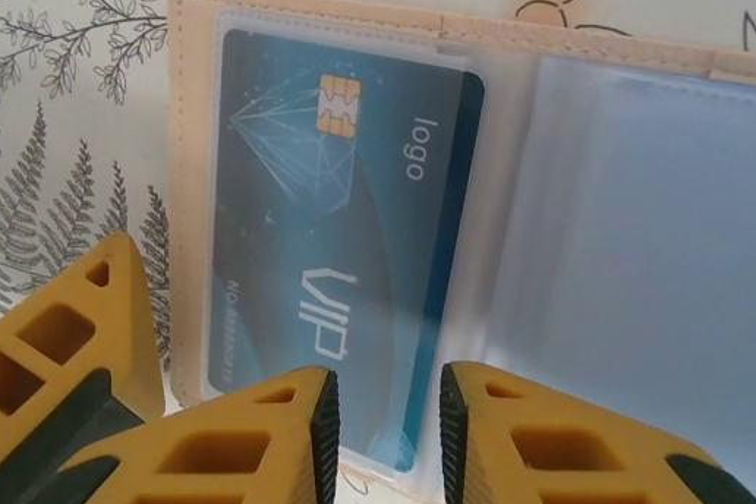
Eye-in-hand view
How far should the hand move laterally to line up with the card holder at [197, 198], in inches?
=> 1.8 inches to the left.
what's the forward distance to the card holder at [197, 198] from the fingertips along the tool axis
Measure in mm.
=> 52 millimeters.
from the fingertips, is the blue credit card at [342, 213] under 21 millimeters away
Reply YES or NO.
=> NO.
